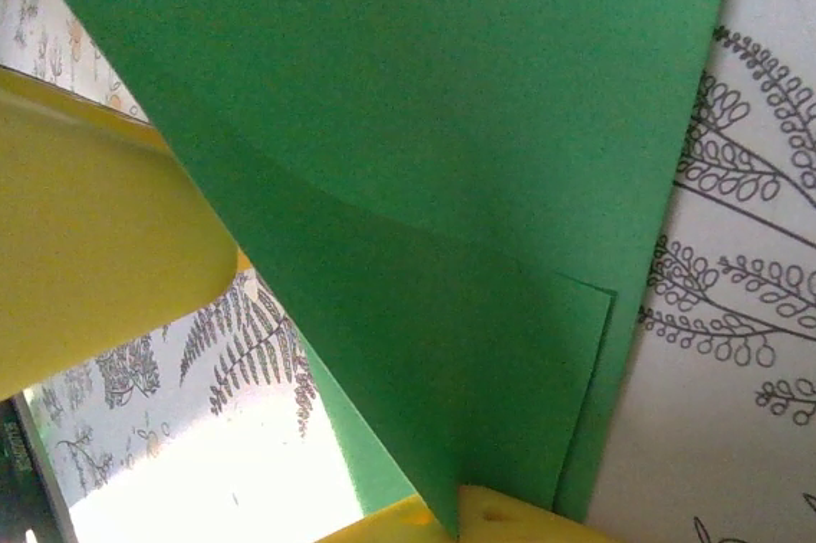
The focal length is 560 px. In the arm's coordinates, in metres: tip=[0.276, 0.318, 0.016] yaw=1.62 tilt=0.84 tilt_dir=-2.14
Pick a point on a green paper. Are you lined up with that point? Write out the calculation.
Green paper: at (479, 115)
Where the gripper would land if it went straight down: (472, 508)
Error right in the picture ~ 0.011 m
Error up in the picture ~ 0.063 m
Picture right, in the arm's axes = (cos(yaw), sin(yaw)) = (cos(1.62), sin(1.62)) = (-0.049, 0.999)
Picture up, in the arm's axes = (-sin(yaw), cos(yaw)) = (-0.999, -0.049)
Move = error right * picture right + error up * picture up = 0.011 * (-0.049, 0.999) + 0.063 * (-0.999, -0.049) = (-0.063, 0.008) m
New position = tip + move = (0.276, 0.318) + (-0.063, 0.008) = (0.213, 0.326) m
Length of the move = sqrt((-0.063)**2 + 0.008**2) = 0.064 m
Lined up (within 0.02 m)? 0.064 >= 0.02, so no
